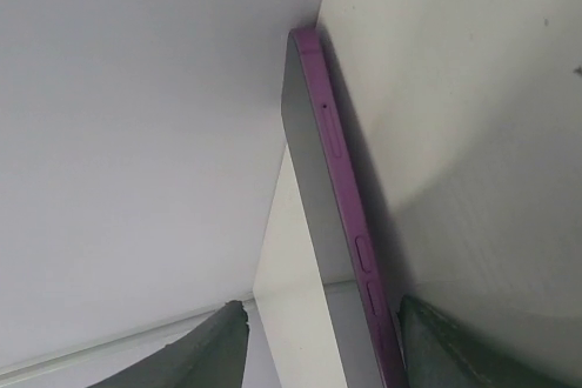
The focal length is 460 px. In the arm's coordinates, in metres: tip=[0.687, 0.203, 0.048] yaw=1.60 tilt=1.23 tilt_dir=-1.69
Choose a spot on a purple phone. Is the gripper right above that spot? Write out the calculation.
Purple phone: pixel (342, 243)
Going straight down, the gripper lands at: (355, 296)
Gap right in the image ≈ -0.015 m
Gap up in the image ≈ 0.010 m
Image right, in the arm's axes = (cos(yaw), sin(yaw)) = (cos(1.60), sin(1.60)) = (-0.029, 1.000)
Image up, in the arm's axes = (-sin(yaw), cos(yaw)) = (-1.000, -0.029)
Move = gap right × image right + gap up × image up = -0.015 × (-0.029, 1.000) + 0.010 × (-1.000, -0.029) = (-0.010, -0.015) m
Goal = tip + move = (0.687, 0.203) + (-0.010, -0.015) = (0.677, 0.188) m
Distance to move = √((-0.010)² + (-0.015)²) = 0.018 m
Lined up (within 0.02 m)? 0.018 < 0.02, so yes
